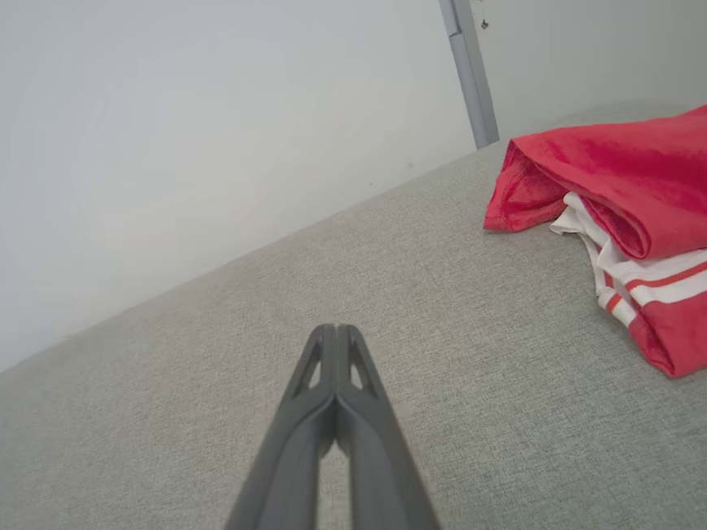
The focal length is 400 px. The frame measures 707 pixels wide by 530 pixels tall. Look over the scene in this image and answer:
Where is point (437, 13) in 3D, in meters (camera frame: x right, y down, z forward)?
(0.109, -0.327, 0.527)

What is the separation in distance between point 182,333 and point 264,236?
30.6 centimetres

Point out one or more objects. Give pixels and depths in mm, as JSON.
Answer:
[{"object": "garment", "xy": [690, 176], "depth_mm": 222}]

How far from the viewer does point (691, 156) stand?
0.716 feet

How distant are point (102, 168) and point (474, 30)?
0.577 m

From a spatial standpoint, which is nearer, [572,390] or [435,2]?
[572,390]

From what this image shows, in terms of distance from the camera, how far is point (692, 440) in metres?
0.161

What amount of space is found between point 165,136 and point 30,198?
0.753 ft

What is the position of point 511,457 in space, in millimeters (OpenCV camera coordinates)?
(69, 85, 181)

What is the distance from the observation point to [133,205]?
0.593 metres

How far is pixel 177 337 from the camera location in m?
0.357

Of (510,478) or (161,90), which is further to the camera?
(161,90)

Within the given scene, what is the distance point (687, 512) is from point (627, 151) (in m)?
0.191

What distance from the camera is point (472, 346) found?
0.232 m

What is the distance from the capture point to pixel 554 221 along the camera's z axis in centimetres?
29.0

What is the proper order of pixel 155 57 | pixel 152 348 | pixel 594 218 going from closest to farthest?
pixel 594 218, pixel 152 348, pixel 155 57

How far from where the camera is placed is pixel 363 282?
1.031 ft

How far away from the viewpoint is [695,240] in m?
0.209
